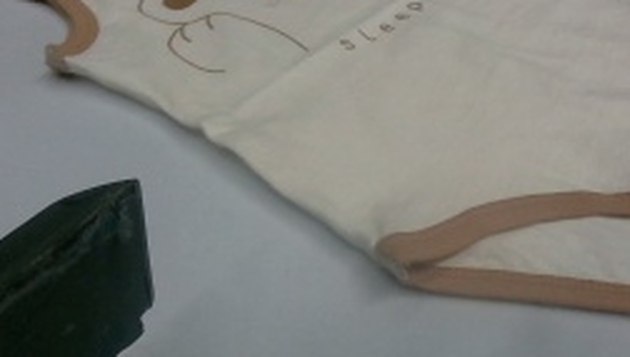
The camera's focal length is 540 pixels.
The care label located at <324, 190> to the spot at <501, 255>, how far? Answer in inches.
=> Not in frame.
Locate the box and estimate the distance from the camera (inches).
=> Not visible.
Find the bodysuit and give the pixel.
=> <486, 96>
